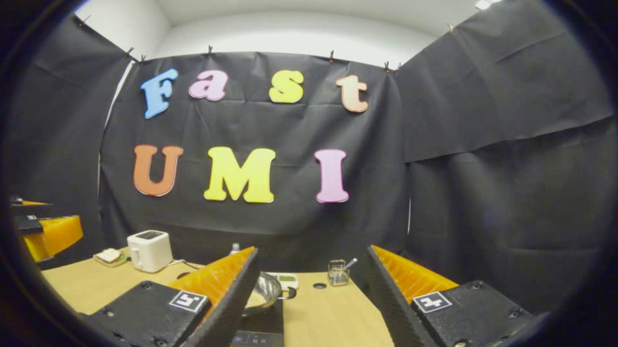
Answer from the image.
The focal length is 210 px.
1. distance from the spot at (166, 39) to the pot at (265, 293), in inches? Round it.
97 inches
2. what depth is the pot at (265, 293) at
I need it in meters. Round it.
0.52 meters
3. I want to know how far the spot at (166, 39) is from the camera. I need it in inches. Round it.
49 inches
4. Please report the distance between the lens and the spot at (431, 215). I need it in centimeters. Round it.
85 centimeters
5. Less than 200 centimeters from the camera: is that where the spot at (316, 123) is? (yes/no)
yes
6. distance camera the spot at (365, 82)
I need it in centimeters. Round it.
120 centimeters
